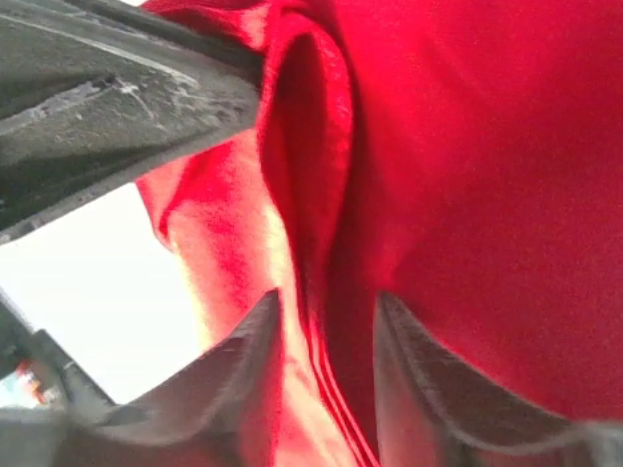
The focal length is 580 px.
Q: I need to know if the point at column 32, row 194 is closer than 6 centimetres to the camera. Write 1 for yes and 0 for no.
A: 0
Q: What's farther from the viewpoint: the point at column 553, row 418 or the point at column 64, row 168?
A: The point at column 64, row 168.
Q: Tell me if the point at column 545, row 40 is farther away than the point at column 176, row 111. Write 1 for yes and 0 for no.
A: 0
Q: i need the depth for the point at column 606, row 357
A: 11.1 centimetres.
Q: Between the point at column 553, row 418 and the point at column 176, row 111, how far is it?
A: 10.5 centimetres.
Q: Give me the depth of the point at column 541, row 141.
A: 10.2 centimetres.
